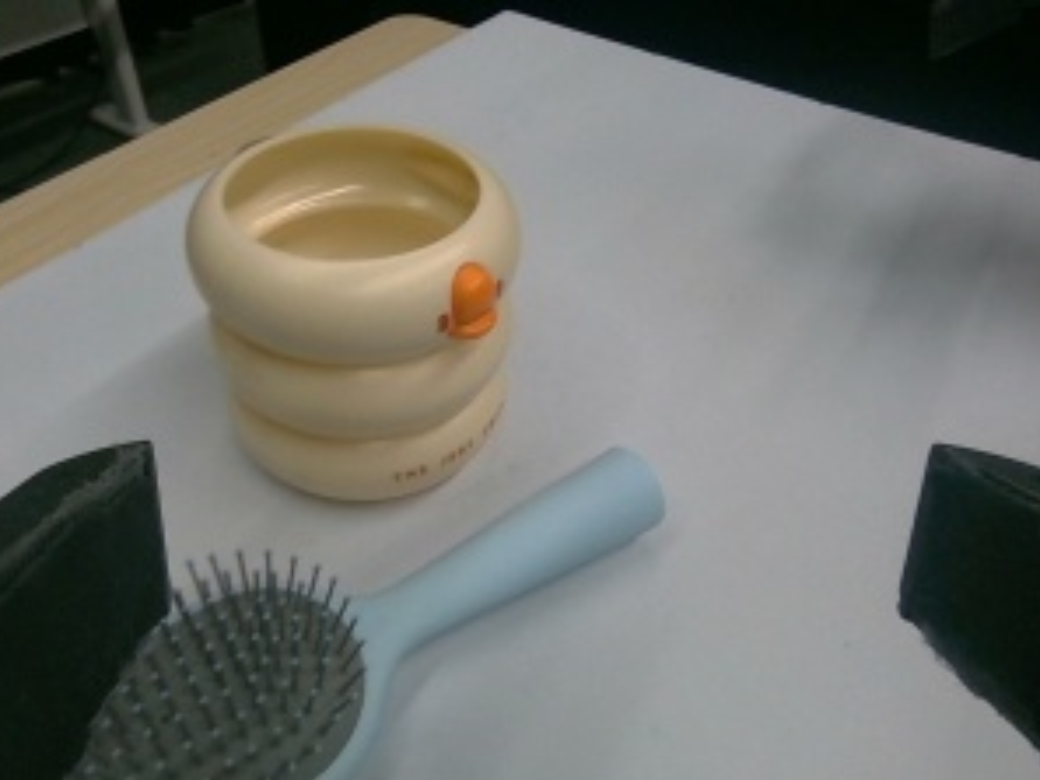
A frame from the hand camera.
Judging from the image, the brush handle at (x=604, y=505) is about 106 mm long.
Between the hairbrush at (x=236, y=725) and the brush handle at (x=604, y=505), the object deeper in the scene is the brush handle.
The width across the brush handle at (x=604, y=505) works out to 23 mm.
